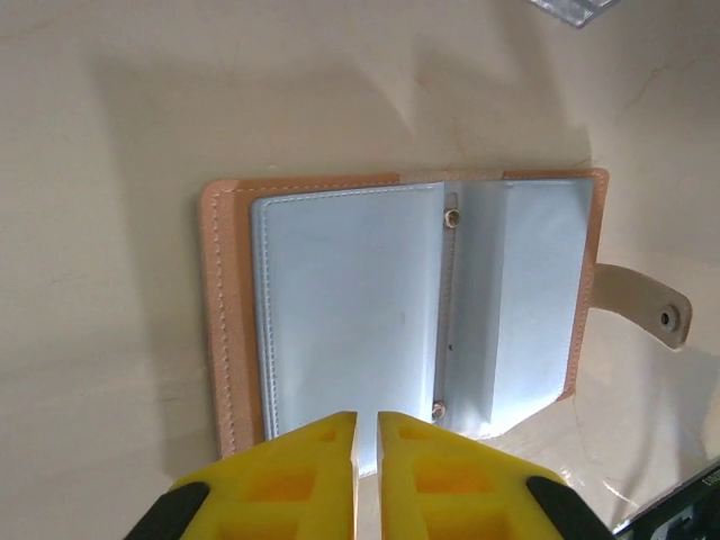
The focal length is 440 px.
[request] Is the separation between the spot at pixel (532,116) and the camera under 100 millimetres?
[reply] No
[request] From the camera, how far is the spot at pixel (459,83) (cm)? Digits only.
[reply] 14.0
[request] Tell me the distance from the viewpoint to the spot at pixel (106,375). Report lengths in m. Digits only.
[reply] 0.111
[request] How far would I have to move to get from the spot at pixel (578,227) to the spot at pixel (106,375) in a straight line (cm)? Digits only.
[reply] 16.7
